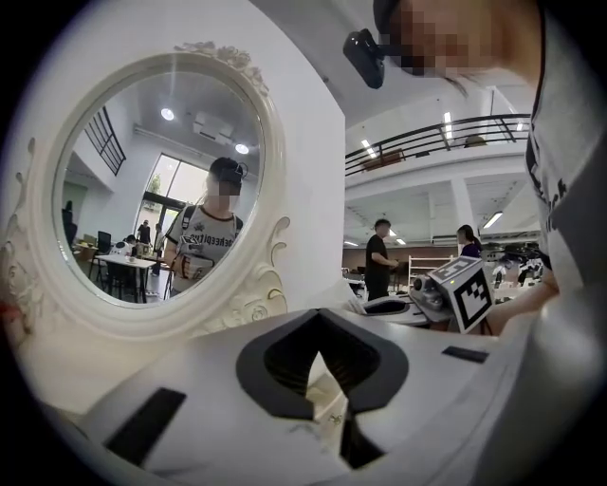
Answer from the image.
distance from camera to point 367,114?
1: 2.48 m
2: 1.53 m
1: 2.48 m

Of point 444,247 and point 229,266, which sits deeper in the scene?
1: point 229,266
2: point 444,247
2: point 444,247

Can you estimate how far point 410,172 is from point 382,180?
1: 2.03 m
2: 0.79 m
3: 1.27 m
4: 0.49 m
4: 0.49 m

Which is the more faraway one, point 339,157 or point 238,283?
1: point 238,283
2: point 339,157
2: point 339,157

